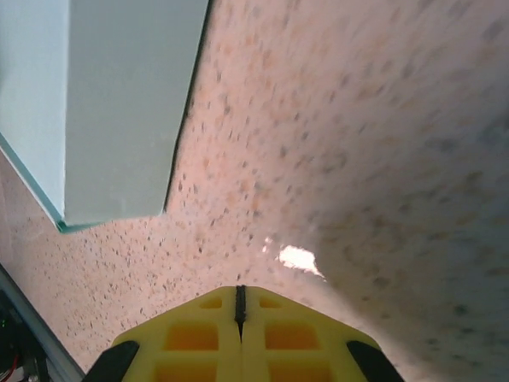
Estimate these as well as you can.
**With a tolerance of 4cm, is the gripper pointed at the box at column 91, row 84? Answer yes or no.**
No

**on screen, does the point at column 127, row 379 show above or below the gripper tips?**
Below

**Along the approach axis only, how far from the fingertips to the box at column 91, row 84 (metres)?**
0.037

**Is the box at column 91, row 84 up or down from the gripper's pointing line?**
up

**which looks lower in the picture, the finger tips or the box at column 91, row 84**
The finger tips

